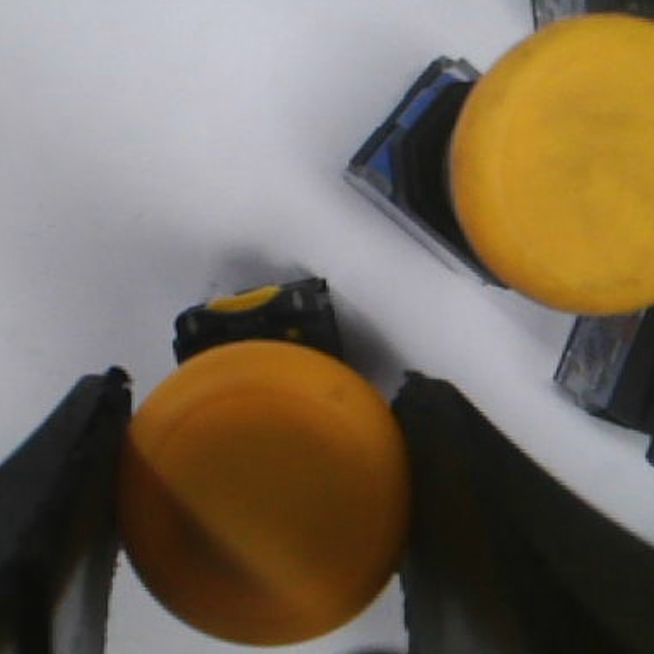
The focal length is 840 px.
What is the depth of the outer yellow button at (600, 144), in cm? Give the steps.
Real span ≈ 3.8 cm
Edges: (600, 16), (600, 313)
Apparent span = 313 - 16 = 297 px
Depth = focal length * real span / apparent span = 840 * 3.8 / 297 = 10.7 cm
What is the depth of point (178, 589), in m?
0.108
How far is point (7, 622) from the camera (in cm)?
7.0
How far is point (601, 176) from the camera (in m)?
0.105
